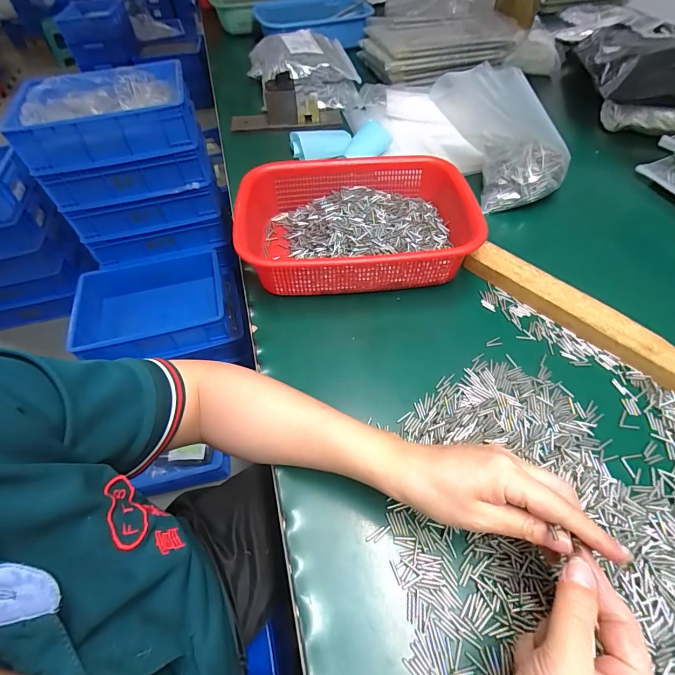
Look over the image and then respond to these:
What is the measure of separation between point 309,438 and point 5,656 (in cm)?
18.8

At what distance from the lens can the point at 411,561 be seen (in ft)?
0.964

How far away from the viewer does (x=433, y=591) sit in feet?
0.922

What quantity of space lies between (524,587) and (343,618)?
13.6 centimetres

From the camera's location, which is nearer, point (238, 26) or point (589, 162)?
point (589, 162)

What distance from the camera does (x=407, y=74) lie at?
80.5 cm

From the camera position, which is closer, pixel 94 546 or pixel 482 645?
pixel 94 546

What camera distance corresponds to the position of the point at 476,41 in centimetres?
79.1

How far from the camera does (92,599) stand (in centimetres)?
19.4

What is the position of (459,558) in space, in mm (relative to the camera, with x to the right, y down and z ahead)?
(96, 174, 294)

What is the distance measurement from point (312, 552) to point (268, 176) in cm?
45.6

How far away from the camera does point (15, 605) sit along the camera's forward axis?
153 mm

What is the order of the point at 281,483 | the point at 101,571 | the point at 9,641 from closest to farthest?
1. the point at 9,641
2. the point at 101,571
3. the point at 281,483

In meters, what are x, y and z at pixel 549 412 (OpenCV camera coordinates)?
(0.206, 0.073, 0.364)

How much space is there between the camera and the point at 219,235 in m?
1.169

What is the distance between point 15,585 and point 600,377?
1.551ft

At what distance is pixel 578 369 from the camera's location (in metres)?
0.396

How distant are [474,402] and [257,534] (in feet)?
1.002

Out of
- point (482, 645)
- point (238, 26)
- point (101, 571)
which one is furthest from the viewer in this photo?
point (238, 26)

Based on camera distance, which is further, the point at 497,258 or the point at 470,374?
the point at 497,258

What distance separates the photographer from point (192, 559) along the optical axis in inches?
10.02

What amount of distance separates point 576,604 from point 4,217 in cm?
151.4

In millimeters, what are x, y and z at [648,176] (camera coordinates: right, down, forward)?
(481, -249, 579)
